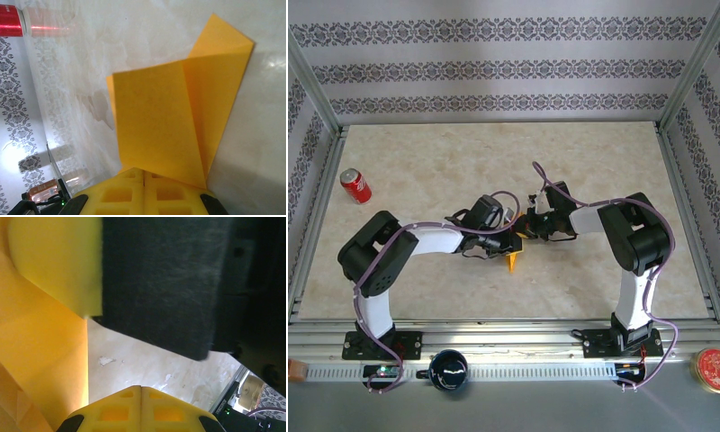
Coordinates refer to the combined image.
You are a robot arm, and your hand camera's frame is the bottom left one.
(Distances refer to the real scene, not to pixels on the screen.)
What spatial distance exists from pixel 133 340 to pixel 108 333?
2.3cm

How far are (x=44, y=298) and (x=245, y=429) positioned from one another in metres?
0.38

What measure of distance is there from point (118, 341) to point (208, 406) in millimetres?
255

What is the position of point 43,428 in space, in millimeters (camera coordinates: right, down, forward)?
(-48, 49, 86)

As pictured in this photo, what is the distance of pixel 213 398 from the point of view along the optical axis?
0.32 metres

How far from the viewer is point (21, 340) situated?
0.208ft

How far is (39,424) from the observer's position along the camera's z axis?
0.277 ft

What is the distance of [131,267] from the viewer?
4.3 cm

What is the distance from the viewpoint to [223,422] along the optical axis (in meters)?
0.34

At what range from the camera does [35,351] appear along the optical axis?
0.07 meters

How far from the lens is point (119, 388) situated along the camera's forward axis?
0.12 m

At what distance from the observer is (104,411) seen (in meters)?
0.07

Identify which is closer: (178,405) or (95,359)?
(178,405)

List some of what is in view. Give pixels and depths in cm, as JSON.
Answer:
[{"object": "paper", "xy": [34, 354], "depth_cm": 6.8}]

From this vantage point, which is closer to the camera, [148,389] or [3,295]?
[3,295]

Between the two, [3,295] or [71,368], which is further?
[71,368]

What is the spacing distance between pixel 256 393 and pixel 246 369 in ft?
0.22

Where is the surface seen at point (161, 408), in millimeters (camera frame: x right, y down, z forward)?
(7, 32, 70)
